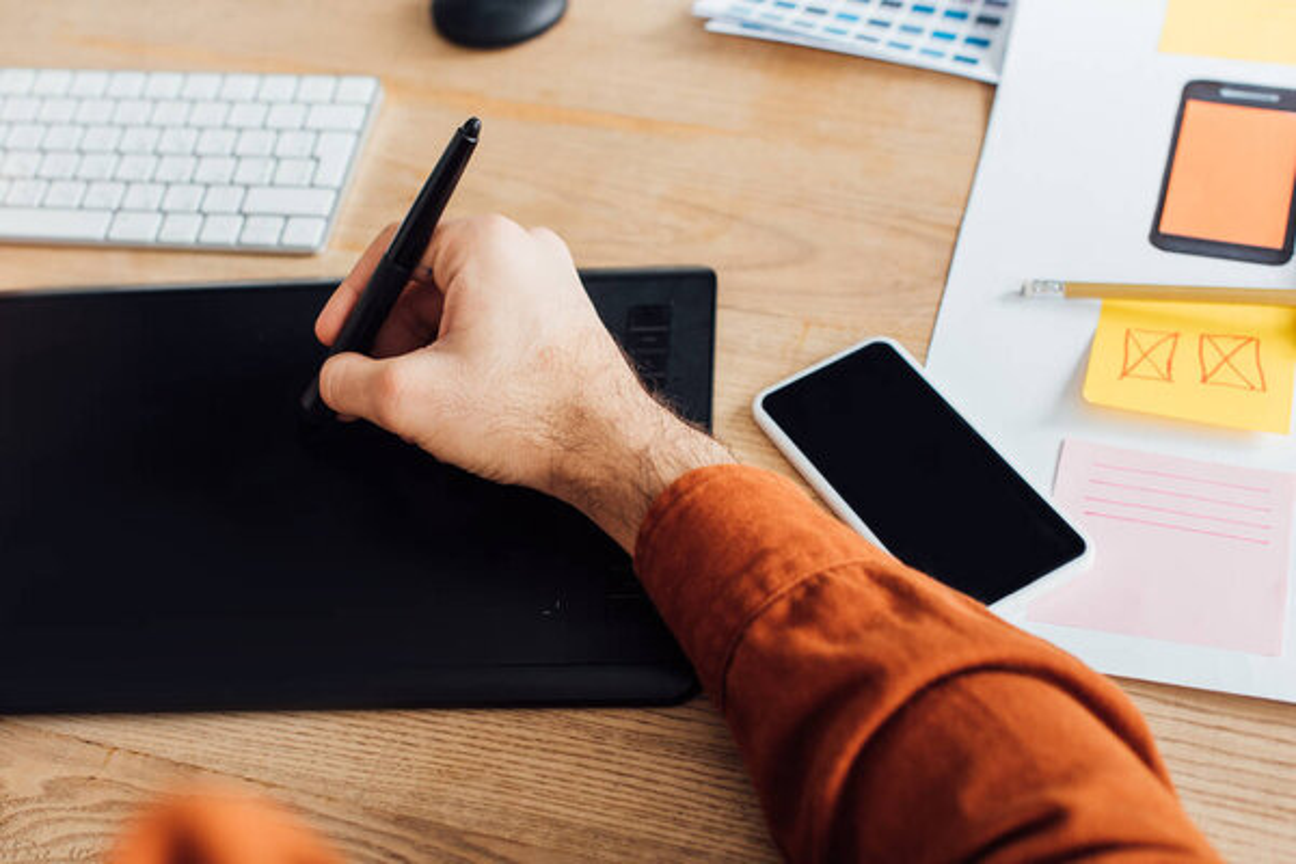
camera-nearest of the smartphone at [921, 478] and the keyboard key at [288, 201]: The smartphone.
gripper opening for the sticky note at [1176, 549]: 0.093 meters.
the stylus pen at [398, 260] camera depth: 0.599 meters.
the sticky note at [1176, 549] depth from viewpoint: 0.566 meters.
